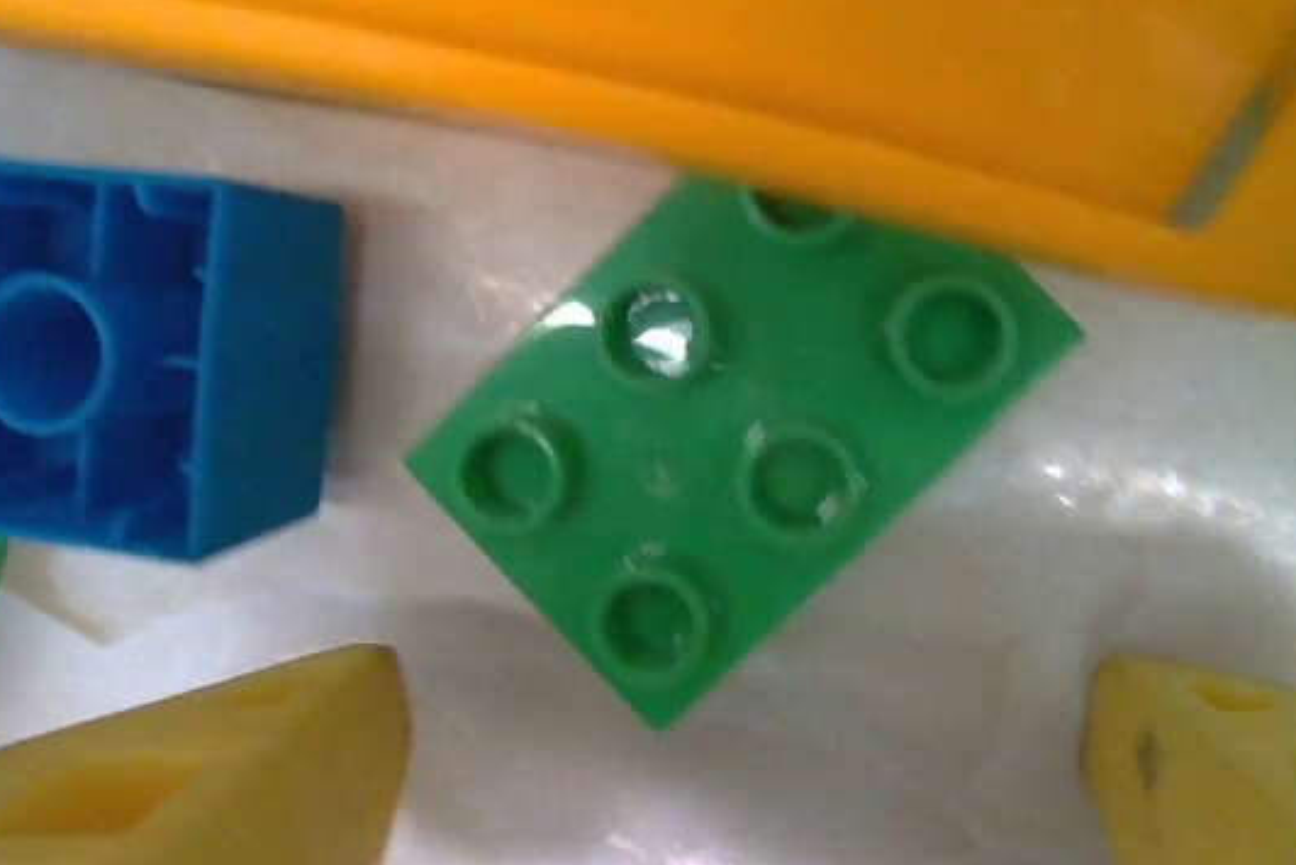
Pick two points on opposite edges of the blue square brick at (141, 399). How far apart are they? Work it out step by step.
Physical size: about 3.1 cm
Edges: (130, 551), (159, 176)
Size in the image = sqrt((159 - 130)^2 + (551 - 176)^2) = 376 px
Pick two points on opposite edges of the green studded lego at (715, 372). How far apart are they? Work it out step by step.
Physical size: about 3.0 cm
Edges: (606, 258), (871, 534)
Size in the image = sqrt((871 - 606)^2 + (534 - 258)^2) = 383 px
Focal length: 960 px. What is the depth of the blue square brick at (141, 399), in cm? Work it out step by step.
Distance = focal length * physical size / size in the image = 960 * 3.1 / 376 = 7.9 cm
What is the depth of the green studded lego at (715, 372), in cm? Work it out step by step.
Distance = focal length * physical size / size in the image = 960 * 3.0 / 383 = 7.5 cm
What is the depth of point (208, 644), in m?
0.103
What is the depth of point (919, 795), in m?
0.096
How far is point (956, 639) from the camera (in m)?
0.095
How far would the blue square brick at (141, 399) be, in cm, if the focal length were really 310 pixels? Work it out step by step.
Distance = focal length * physical size / size in the image = 310 * 3.1 / 376 = 2.6 cm
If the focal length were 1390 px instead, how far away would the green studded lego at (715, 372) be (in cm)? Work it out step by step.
Distance = focal length * physical size / size in the image = 1390 * 3.0 / 383 = 10.9 cm
